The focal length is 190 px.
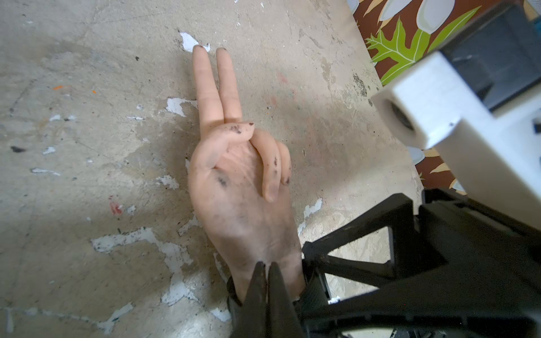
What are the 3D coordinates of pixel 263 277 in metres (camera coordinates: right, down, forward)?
(-0.002, 0.045, 0.083)

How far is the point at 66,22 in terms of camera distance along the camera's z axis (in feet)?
0.442

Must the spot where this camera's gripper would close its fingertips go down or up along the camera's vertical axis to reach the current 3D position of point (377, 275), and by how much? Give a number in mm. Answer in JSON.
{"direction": "down", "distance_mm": 22}

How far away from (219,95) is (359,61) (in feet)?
1.539

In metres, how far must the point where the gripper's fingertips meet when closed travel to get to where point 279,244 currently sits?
0.031

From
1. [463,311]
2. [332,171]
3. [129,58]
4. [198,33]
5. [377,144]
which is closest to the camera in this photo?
[463,311]

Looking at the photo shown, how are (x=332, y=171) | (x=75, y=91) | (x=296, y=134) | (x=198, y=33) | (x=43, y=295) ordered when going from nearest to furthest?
(x=43, y=295) → (x=75, y=91) → (x=198, y=33) → (x=296, y=134) → (x=332, y=171)

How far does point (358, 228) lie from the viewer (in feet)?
0.423

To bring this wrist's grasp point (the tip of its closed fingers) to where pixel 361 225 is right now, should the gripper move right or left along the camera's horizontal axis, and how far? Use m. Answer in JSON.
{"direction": "right", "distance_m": 0.063}

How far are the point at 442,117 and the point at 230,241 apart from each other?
0.114 metres

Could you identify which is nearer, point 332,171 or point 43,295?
point 43,295

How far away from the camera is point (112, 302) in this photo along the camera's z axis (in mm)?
110

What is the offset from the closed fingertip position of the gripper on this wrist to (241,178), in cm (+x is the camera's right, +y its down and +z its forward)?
(-1.8, -4.3, 3.1)

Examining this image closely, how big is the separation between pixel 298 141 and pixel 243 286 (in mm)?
176

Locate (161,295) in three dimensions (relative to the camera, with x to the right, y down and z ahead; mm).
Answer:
(-70, 80, 124)

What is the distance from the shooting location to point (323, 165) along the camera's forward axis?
0.269 metres

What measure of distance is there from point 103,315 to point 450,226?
190 mm

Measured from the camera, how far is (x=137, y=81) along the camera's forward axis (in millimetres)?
152

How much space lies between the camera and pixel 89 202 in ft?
0.381

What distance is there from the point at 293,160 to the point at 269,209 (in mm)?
116

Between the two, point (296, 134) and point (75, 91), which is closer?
point (75, 91)

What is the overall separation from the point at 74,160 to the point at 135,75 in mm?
76

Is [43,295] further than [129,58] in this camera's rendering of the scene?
No

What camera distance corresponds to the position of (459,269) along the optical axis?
7.3cm

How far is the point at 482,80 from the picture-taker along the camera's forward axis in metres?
0.066

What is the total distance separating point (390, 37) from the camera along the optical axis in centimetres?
57.9

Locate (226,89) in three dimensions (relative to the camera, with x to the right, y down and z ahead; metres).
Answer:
(-0.035, -0.061, 0.160)
